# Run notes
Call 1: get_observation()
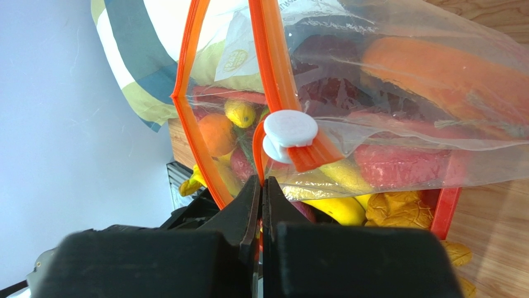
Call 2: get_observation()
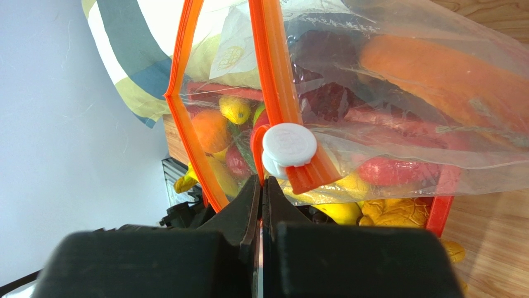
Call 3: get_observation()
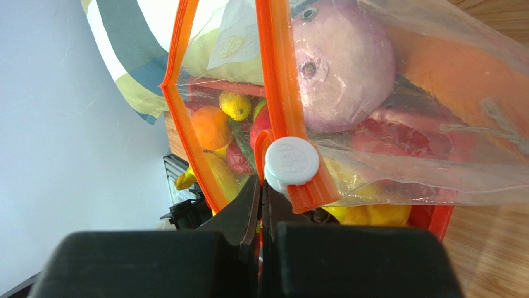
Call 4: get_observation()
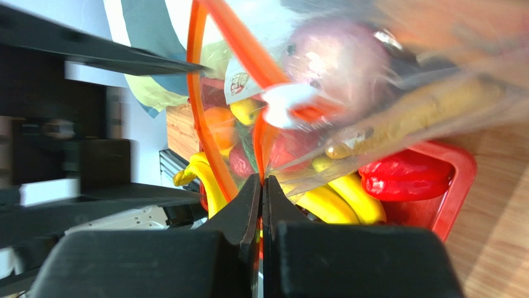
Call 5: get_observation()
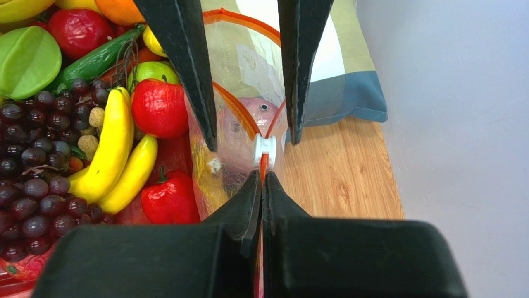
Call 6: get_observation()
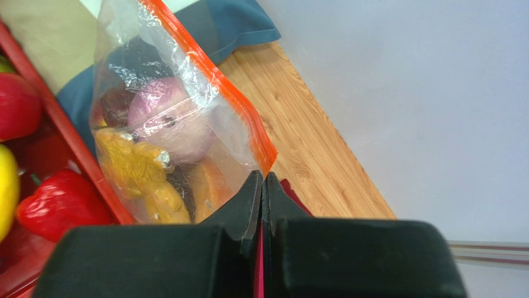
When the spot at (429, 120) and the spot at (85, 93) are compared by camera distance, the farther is the spot at (429, 120).
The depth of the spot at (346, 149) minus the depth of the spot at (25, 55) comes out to 28.6 cm.
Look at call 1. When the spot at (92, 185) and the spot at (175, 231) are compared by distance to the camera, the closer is the spot at (175, 231).
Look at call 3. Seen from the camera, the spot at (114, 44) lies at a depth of 48.7 cm.
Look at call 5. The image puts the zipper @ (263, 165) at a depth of 12.4 cm.
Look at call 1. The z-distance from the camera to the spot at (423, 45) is 22.5 cm.
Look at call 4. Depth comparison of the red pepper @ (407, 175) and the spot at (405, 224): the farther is the spot at (405, 224).
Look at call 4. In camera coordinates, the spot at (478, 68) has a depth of 23.2 cm.
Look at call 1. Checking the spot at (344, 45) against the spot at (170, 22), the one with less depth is the spot at (344, 45).
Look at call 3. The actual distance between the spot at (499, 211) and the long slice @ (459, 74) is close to 15.4 cm.
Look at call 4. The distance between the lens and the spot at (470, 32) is 24.0 cm.
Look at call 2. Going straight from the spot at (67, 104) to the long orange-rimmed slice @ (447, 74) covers 82.2 cm.
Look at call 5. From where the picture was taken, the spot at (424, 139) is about 52.7 cm away.
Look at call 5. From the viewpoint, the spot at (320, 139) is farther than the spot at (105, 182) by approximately 23.7 cm.
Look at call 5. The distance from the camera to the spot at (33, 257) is 27.2 cm.
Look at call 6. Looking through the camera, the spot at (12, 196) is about 28.4 cm away.
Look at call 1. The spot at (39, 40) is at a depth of 63.0 cm.
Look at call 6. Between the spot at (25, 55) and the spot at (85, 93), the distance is 8.0 cm.
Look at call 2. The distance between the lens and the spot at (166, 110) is 64.9 cm.
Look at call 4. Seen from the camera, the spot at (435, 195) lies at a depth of 27.8 cm.
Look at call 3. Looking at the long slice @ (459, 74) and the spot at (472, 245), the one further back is the spot at (472, 245).
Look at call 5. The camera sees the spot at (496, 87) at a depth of 41.4 cm.
